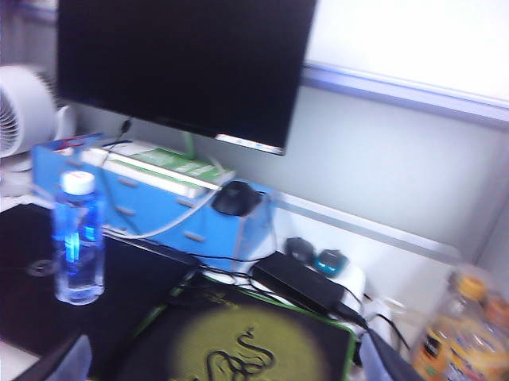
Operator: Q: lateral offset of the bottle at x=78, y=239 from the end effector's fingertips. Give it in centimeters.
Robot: 22.5 to the left
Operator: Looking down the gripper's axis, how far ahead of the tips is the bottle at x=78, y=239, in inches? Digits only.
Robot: 11.5
